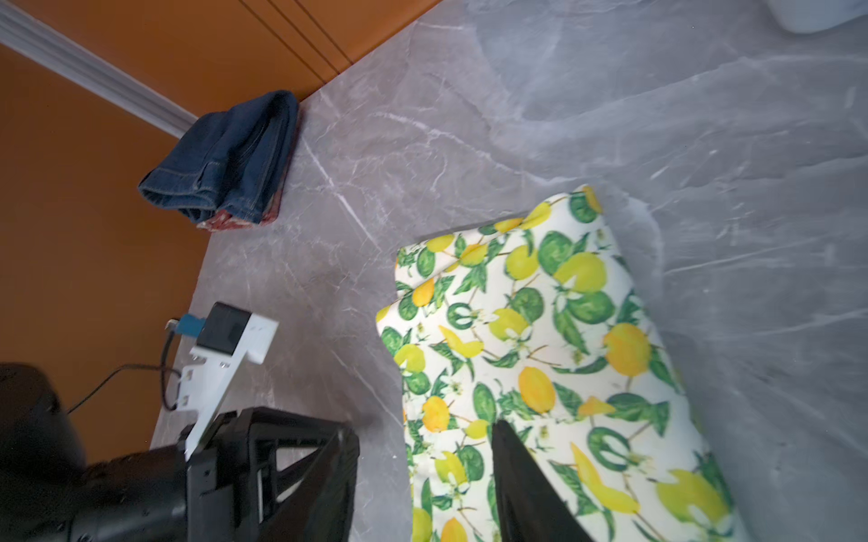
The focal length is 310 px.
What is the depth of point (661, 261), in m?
0.19
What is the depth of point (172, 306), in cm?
59.5
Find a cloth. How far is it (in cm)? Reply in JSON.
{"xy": [520, 335], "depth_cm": 18.7}
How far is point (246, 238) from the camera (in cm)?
53.7
